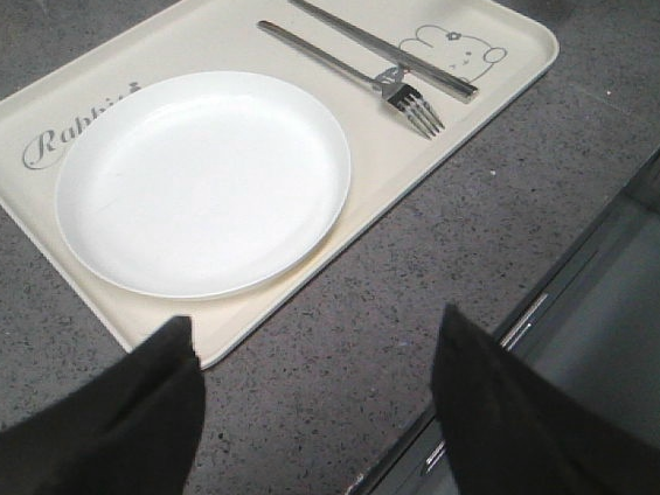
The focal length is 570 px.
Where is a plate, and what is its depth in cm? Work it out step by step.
Position in the image: (207, 182)
Edges: (59, 228), (346, 142)
Size in the image = √((346 − 59)² + (228 − 142)²) = 300 px
True size ≈ 18.1 cm
Depth = focal length × true size / size in the image = 570 × 18.1 / 300 = 34.4 cm
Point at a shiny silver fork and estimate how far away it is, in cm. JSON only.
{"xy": [398, 95], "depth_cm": 39.5}
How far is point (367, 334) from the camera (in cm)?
31.4
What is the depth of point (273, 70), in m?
0.440
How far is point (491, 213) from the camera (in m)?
0.357
